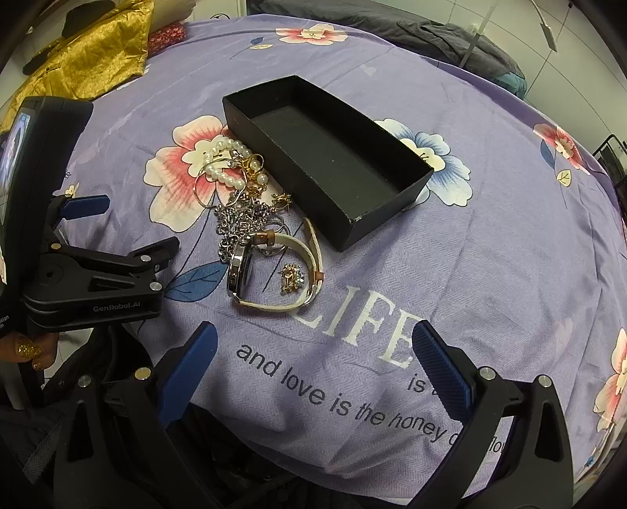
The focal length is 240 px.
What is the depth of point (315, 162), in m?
0.216
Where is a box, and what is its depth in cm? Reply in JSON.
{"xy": [343, 168], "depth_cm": 21.4}
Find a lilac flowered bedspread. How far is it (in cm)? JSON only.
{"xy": [510, 253], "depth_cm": 17.7}
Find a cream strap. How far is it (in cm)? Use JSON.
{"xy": [312, 257], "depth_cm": 16.2}
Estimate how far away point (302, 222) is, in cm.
18.9
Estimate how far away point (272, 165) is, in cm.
19.2
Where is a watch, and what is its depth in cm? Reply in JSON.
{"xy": [238, 273], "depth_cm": 13.7}
